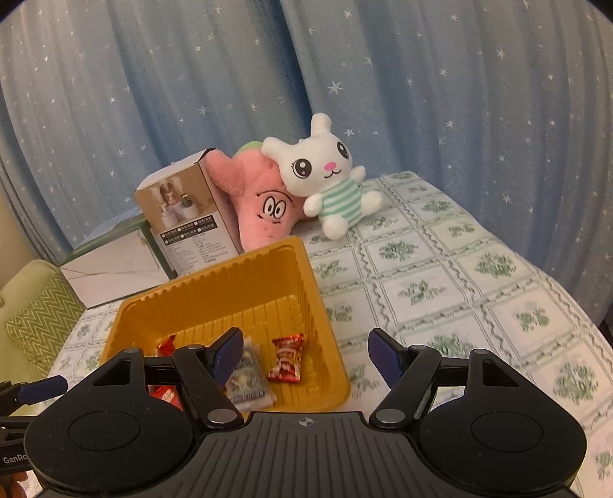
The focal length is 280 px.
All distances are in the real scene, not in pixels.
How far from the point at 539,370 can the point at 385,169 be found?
0.523 m

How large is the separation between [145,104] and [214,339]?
2.401 feet

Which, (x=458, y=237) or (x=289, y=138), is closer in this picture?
(x=458, y=237)

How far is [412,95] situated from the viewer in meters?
0.537

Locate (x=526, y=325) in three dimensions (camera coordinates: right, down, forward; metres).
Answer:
(0.222, 0.060, 0.221)

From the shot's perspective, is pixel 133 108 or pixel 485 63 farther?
pixel 133 108

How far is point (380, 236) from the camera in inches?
16.48

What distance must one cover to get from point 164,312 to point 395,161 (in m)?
0.551

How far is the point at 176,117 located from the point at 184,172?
1.152ft

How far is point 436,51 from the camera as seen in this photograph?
1.486 ft

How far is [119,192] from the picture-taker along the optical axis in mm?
785

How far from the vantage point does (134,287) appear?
492mm

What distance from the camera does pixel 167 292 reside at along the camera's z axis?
34.1 cm

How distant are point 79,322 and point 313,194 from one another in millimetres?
575

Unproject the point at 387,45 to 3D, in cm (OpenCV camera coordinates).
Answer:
(17.6, -47.3, 46.2)

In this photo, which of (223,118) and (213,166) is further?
(223,118)

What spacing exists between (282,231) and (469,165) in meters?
0.513

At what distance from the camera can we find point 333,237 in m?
0.425

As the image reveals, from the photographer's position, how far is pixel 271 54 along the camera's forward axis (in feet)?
1.522

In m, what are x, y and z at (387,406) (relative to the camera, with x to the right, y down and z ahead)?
(0.020, 0.034, 0.061)

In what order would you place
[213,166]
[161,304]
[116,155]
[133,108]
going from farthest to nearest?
[116,155]
[133,108]
[213,166]
[161,304]

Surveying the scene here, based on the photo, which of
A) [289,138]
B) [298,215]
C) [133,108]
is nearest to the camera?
[298,215]

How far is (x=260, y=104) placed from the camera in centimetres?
52.7
